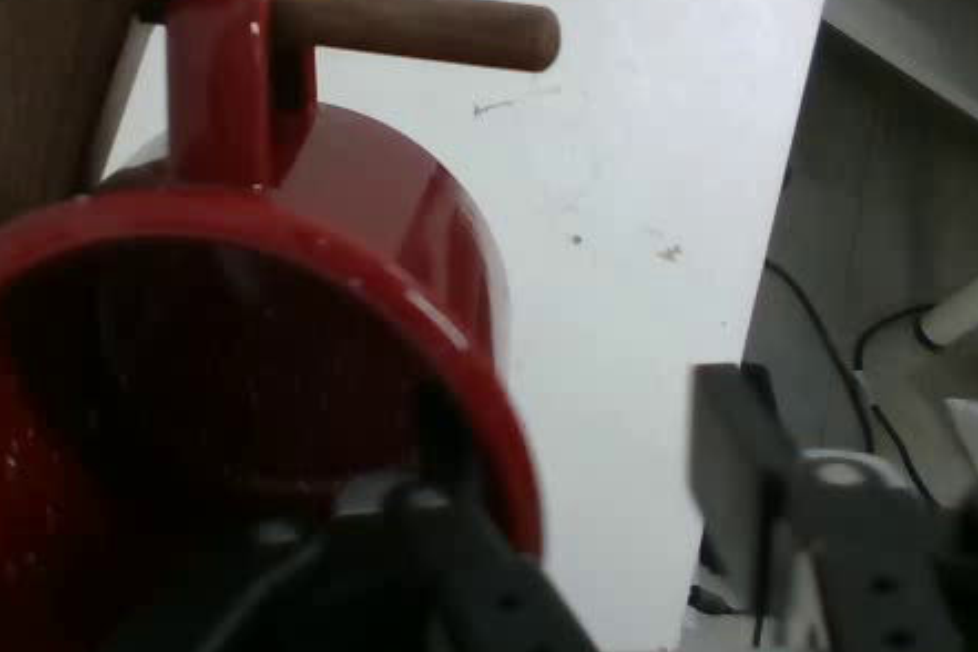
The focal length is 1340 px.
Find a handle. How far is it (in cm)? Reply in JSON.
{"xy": [238, 54], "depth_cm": 18.3}
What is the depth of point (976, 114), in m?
1.420
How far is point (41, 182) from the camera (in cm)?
23.9
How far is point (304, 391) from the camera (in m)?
0.250
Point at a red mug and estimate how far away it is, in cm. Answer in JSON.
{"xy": [189, 422], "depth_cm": 25.3}
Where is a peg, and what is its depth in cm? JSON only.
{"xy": [411, 21], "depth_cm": 19.2}
